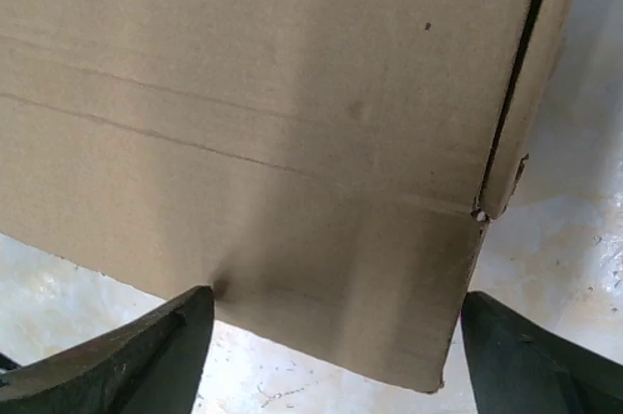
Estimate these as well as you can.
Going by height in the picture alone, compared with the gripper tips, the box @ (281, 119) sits higher.
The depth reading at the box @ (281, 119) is 12 cm.
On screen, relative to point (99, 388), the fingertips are higher.
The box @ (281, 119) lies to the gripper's left.
